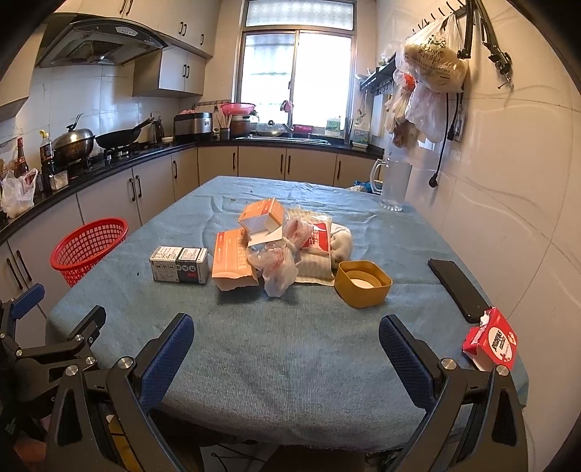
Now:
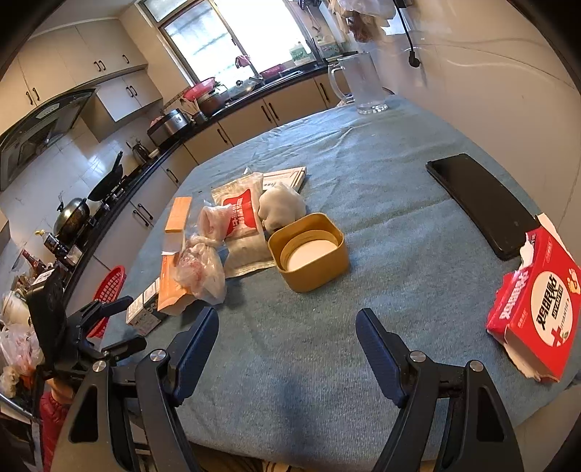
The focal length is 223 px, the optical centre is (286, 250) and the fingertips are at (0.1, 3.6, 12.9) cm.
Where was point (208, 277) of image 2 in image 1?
[290, 269]
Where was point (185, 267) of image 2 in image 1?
[270, 251]
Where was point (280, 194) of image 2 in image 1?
[349, 238]
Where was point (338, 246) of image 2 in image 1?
[386, 285]
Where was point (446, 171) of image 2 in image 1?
[440, 268]
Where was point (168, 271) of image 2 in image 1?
[226, 248]
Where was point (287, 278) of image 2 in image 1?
[344, 295]
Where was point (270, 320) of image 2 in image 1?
[330, 320]
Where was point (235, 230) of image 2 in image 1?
[311, 247]
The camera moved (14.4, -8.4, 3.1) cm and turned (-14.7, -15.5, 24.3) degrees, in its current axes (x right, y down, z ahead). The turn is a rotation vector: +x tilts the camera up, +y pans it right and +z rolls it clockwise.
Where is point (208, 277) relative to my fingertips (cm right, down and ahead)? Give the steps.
Same point in image 1: (290, 269)
Lens distortion: small
Corrected for the turn = (290, 269) rotated by (14.7, 15.5, -24.3) degrees = (347, 195)
Shift in x = 347 - 208 = 139 px
Pixels from centre = 347 - 286 = 61 px
Depth = (focal length × move right - pixels from centre × move ahead) / shift = (223 × 14.4 - 61 × 3.1) / 139 = (3211.2 - 189.1) / 139 = 3022.1 / 139 = 21.7 cm
Right of the camera ≈ -7.9 cm
Down from the camera ≈ 2.8 cm
From the fingertips = (right, down, depth) - fingertips = (-7.9, 2.8, 21.7) - (0.1, 3.6, 12.9) = (-8.0, -0.8, 8.8) cm
Between the fingers? no
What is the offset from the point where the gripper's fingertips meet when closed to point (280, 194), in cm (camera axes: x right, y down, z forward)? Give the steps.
Same point in image 1: (349, 238)
Lens distortion: small
Corrected for the turn = (349, 238) rotated by (14.7, 15.5, -24.3) degrees = (400, 130)
Shift in x = 400 - 280 = 120 px
Pixels from centre = 400 - 286 = 114 px
Depth = (focal length × move right - pixels from centre × move ahead) / shift = (223 × 14.4 - 114 × 3.1) / 120 = (3211.2 - 353.4) / 120 = 2857.8 / 120 = 23.8 cm
Right of the camera = (x - centre x) × depth / focal length = (280 - 286) × 23.8 / 223 = -0.6 cm
Down from the camera = (y - centre y) × depth / focal length = (194 - 250) × 23.8 / 223 = -6.0 cm
From the fingertips = (right, down, depth) - fingertips = (-0.6, -6.0, 23.8) - (0.1, 3.6, 12.9) = (-0.7, -9.6, 10.9) cm
Between the fingers? no
